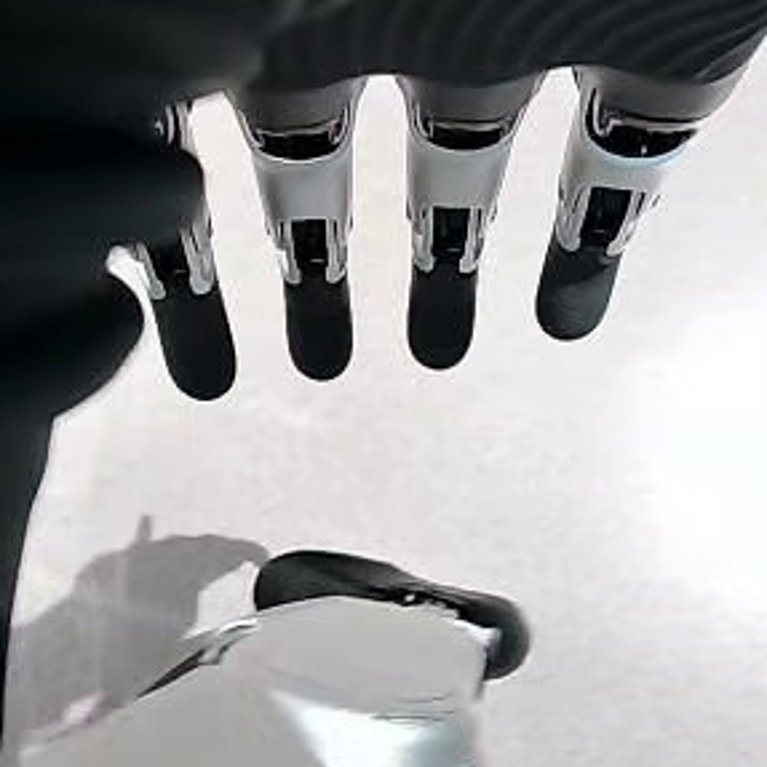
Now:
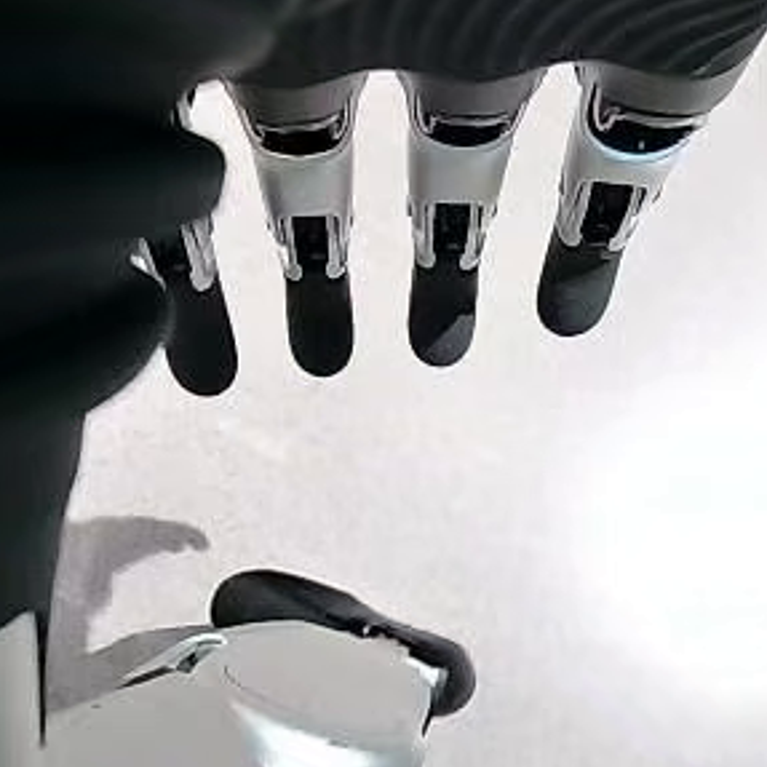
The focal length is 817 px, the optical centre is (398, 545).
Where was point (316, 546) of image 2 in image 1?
[350, 522]
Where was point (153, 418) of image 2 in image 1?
[173, 420]
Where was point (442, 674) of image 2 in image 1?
[495, 633]
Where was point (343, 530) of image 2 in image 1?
[376, 501]
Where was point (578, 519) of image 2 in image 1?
[617, 454]
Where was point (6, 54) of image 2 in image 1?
on the gripper
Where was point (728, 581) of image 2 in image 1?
out of view
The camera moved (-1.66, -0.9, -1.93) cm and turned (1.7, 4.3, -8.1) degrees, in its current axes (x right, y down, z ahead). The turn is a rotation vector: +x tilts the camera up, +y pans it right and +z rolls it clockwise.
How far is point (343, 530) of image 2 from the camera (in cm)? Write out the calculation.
Match in image 1: (376, 501)
Lens distortion: small
With the camera's turn undone = (376, 501) rotated by (-1.7, -4.3, 8.1) degrees = (319, 518)
Parallax in x = 319 - 343 = -24 px
Pixels from centre = 319 - 398 = -79 px
Depth = (focal length · move right - pixels from centre · move ahead) / parallax = (817 · (-1.66) - (-79) · (-1.93)) / (-24) = (-1356.22 - 152.47) / (-24) = -1508.69 / (-24) = 62.9 cm
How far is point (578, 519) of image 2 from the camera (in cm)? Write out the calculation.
Match in image 1: (617, 454)
Lens distortion: small
With the camera's turn undone = (617, 454) rotated by (-1.7, -4.3, 8.1) degrees = (561, 507)
Parallax in x = 561 - 578 = -17 px
Pixels from centre = 561 - 398 = 163 px
Depth = (focal length · move right - pixels from centre · move ahead) / parallax = (817 · (-1.66) - 163 · (-1.93)) / (-17) = (-1356.22 - (-314.59)) / (-17) = -1041.63 / (-17) = 61.3 cm
